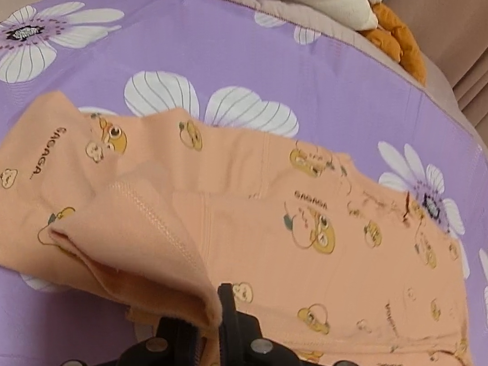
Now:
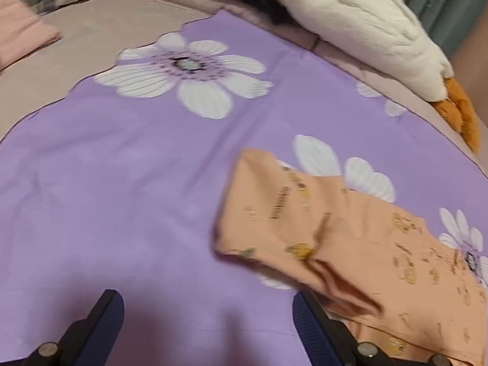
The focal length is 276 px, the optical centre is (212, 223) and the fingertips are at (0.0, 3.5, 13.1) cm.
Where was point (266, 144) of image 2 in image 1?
[75, 91]
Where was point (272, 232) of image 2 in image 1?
[27, 198]
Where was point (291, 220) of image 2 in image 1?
[57, 172]
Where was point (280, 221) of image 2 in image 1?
[41, 177]
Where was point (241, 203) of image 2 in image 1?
out of view
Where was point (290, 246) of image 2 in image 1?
[52, 214]
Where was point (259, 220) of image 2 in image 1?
[14, 185]
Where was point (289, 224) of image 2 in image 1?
[54, 180]
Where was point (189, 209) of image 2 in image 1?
out of view
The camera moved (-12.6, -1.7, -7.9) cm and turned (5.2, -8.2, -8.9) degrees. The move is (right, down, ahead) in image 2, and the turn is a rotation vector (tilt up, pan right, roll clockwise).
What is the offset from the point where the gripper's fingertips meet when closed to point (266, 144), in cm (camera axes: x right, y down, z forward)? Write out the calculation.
In image 1: (75, 91)
Lens distortion: too large to triangulate
Estimated depth ≈ 29.8 cm
Right of the camera ≈ 6.1 cm
Down from the camera ≈ -8.9 cm
Offset = (right, down, depth) - fingertips = (6.1, -8.9, 29.8) - (0.0, 3.5, 13.1) = (6.1, -12.4, 16.7) cm
Would closing now pinch that exact spot? no
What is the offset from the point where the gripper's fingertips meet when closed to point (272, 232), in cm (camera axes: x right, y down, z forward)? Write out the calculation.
In image 1: (27, 198)
Lens distortion: too large to triangulate
Estimated depth ≈ 22.5 cm
Right of the camera = (x - centre x) * depth / focal length = (272 - 212) * 22.5 / 276 = 4.9 cm
Down from the camera = (y - centre y) * depth / focal length = (232 - 223) * 22.5 / 276 = 0.7 cm
Offset = (right, down, depth) - fingertips = (4.9, 0.7, 22.5) - (0.0, 3.5, 13.1) = (4.9, -2.8, 9.4) cm
Would closing now pinch that exact spot? no
